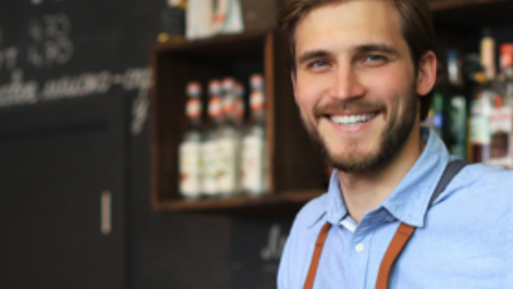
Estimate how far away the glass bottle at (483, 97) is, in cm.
275.2
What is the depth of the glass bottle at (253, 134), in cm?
317.4
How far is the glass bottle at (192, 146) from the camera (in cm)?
331.4
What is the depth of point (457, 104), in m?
2.82
